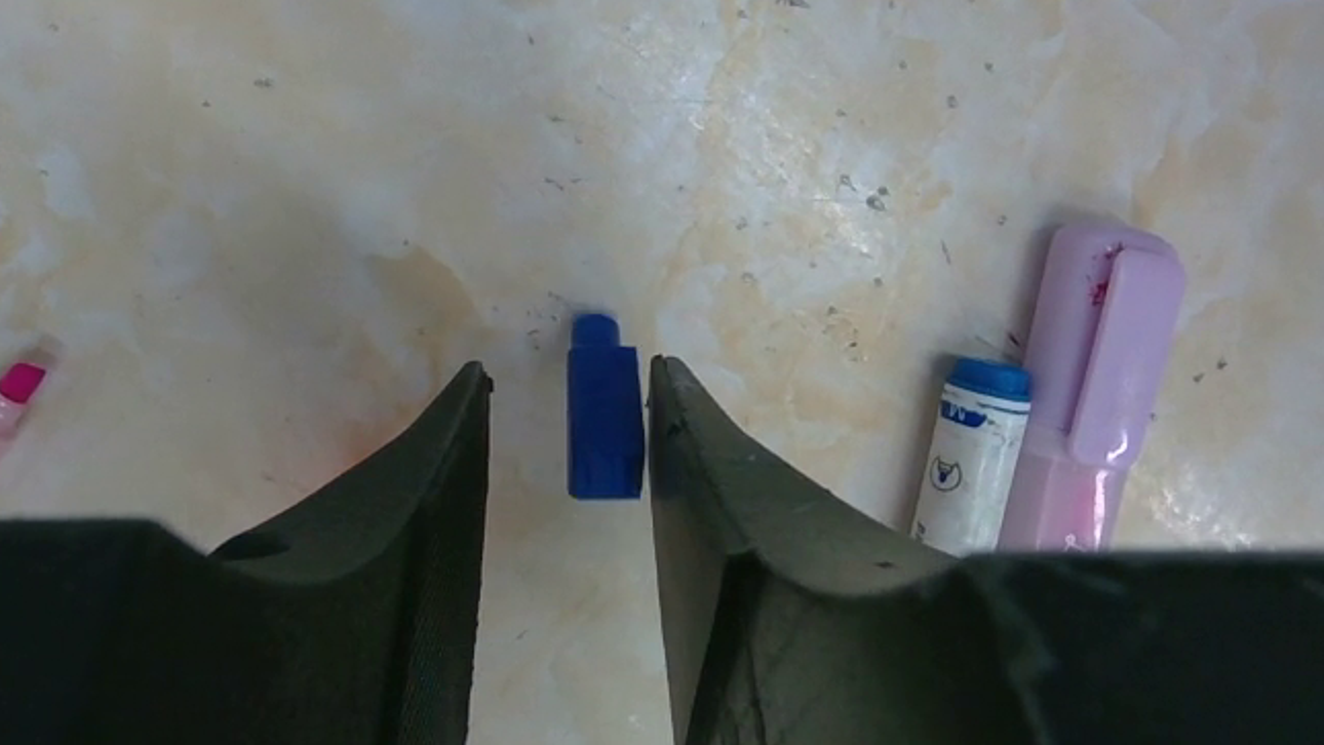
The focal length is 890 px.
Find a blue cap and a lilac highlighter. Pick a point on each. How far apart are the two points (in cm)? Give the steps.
Blue cap: pixel (606, 419), depth ≈ 15.6 cm
Lilac highlighter: pixel (1113, 269), depth ≈ 16.2 cm
Difference across the image ≈ 9.7 cm
Depth difference = 16.2 - 15.6 = 0.6 cm
Distance = √(difference across the image² + depth difference²) = √(9.7² + 0.6²) = 9.7 cm
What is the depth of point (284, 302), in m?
0.160
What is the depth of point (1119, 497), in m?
0.171
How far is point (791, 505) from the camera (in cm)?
8.5
